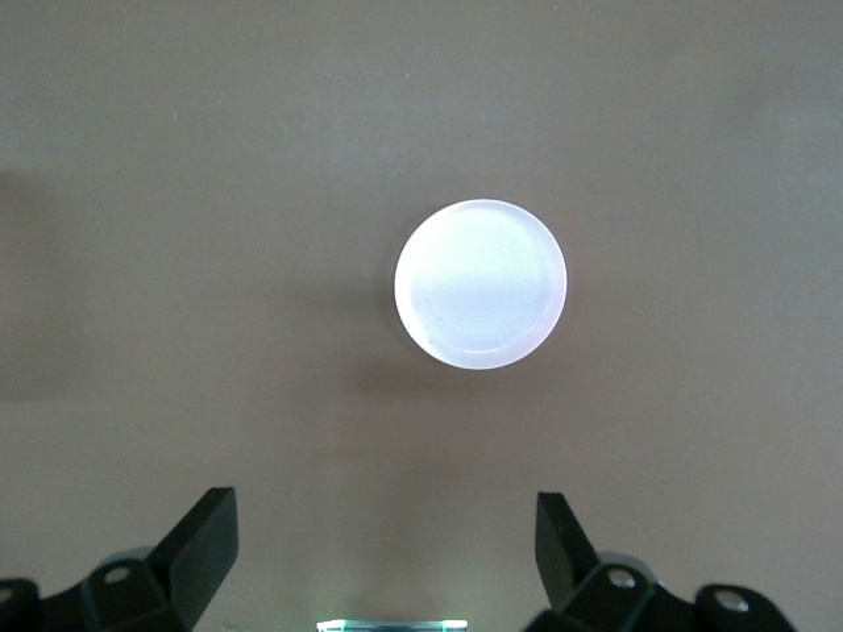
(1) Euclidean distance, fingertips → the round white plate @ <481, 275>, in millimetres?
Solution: roughly 413 mm
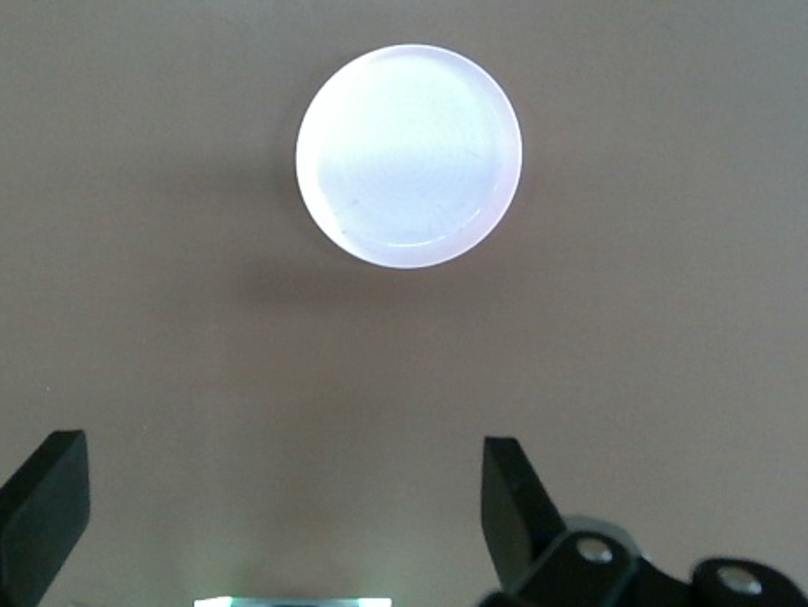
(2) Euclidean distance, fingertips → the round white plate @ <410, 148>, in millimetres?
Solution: roughly 416 mm
